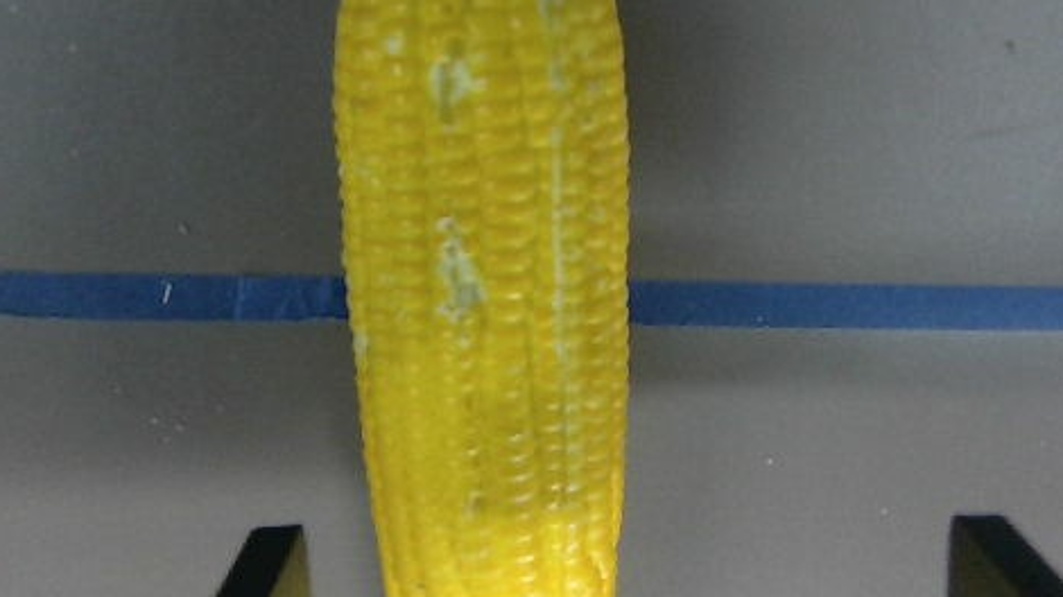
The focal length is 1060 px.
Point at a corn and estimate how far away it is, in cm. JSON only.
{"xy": [480, 55], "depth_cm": 15.7}
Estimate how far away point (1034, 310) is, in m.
0.217
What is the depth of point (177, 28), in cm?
20.7
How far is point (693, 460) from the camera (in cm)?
22.2
